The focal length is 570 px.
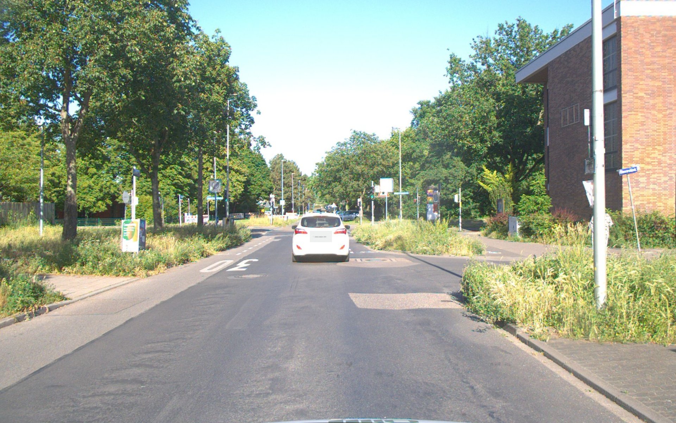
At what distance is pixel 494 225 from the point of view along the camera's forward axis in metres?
31.7

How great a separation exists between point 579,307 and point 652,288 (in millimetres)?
837

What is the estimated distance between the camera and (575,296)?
6.94m

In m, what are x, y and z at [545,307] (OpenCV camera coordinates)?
(2.55, 1.19, 7.15)

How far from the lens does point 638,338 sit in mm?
6395

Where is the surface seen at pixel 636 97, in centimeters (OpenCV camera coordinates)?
(1297, -467, 2522)

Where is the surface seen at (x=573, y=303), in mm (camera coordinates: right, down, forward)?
(2870, 1132, 7096)

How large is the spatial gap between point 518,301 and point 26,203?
104ft

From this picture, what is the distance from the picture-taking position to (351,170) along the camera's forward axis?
73.2 meters

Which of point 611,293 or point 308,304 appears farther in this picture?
point 308,304

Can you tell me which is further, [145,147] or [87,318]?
[145,147]

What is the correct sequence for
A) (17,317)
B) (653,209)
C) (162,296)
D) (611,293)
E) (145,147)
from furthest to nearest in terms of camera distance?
(145,147) > (653,209) > (162,296) > (17,317) > (611,293)

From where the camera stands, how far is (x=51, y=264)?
14167mm

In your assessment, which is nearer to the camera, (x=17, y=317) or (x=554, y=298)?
(x=554, y=298)

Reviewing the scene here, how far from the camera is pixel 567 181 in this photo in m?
31.0

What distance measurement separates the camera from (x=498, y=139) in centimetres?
4138

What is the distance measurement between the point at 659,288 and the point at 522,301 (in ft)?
5.28

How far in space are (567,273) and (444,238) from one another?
44.7 feet

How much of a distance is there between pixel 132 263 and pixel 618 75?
2205 cm

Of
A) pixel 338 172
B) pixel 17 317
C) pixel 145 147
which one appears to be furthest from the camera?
pixel 338 172

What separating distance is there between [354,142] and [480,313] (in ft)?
223

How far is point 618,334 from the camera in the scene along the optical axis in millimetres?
6439

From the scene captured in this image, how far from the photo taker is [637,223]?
21.0 meters
